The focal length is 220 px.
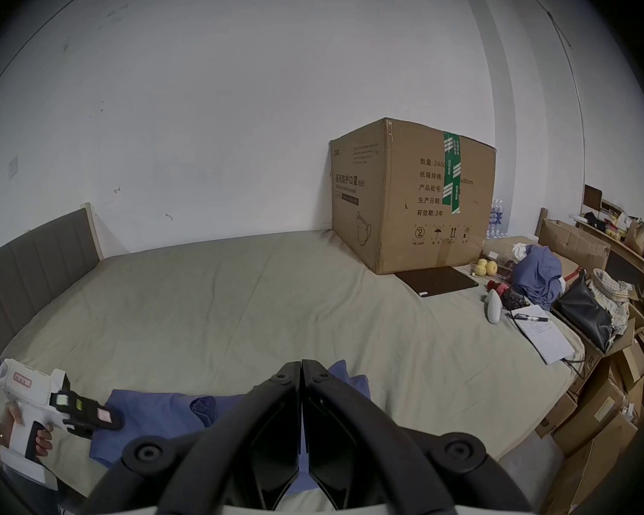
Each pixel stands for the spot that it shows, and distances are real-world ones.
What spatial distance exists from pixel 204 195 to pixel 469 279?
1.271m

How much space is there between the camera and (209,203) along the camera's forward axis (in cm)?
105.0

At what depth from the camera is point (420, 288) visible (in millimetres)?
631

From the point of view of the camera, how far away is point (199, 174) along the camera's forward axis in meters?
0.979

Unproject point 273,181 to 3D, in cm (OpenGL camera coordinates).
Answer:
(-25.2, 40.6, -110.0)

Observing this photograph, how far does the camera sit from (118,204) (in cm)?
87.9

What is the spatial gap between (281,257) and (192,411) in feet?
2.171

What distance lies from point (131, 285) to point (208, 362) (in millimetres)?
585

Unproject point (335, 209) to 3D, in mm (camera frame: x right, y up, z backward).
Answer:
(74, 260, -1162)

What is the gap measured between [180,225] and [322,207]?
809 mm

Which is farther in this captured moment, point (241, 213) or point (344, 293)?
point (241, 213)

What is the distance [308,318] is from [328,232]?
736mm

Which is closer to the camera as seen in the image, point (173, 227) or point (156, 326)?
point (156, 326)

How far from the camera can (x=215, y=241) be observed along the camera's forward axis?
106.4cm

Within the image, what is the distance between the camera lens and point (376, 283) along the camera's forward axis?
0.658 meters

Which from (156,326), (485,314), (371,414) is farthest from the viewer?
(485,314)

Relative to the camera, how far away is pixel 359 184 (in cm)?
80.0

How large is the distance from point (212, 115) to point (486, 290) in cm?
141.8

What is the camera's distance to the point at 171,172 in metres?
0.929

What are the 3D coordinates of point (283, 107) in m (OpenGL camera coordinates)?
(-0.187, 0.786, -0.960)

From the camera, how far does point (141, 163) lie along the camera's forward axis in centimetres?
85.1

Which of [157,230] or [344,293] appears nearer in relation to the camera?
[344,293]

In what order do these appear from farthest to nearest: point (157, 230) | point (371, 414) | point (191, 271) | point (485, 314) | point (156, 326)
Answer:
point (157, 230), point (191, 271), point (485, 314), point (156, 326), point (371, 414)
